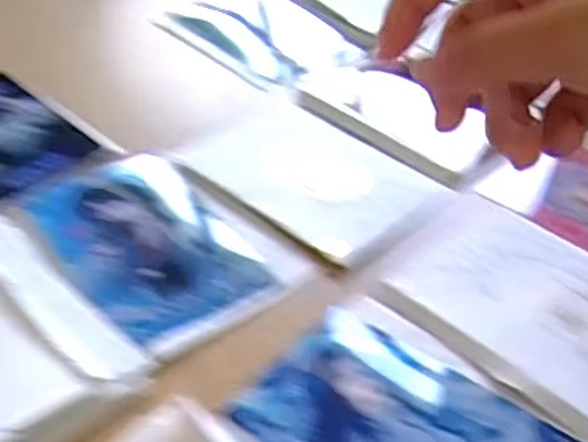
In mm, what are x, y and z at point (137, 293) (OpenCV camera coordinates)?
(-97, 45, 492)

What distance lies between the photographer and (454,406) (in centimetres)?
42.8

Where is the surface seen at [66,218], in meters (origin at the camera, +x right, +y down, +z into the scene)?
(-0.156, -0.002, 0.546)

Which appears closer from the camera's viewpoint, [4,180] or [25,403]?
[25,403]

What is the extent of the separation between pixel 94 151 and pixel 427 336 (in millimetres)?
302

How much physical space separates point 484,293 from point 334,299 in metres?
0.10

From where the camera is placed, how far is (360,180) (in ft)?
1.91

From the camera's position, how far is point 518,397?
433mm

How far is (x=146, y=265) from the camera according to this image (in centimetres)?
51.2

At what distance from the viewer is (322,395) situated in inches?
17.01

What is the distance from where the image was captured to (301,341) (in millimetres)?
467

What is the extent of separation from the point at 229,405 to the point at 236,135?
0.28 meters

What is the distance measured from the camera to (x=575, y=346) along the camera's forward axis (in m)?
0.46

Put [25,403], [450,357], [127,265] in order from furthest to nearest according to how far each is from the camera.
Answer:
[127,265] > [450,357] > [25,403]

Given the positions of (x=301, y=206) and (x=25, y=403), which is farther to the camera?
(x=301, y=206)

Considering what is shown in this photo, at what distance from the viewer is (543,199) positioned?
1.901ft

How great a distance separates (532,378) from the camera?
444 mm

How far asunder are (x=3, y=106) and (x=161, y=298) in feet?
0.89

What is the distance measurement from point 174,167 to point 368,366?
0.24m

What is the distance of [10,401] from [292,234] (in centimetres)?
21.0

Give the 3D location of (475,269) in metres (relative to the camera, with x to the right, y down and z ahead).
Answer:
(0.119, 0.032, 0.511)

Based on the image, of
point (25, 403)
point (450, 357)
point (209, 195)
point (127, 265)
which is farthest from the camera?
point (209, 195)

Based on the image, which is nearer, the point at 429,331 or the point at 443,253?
the point at 429,331
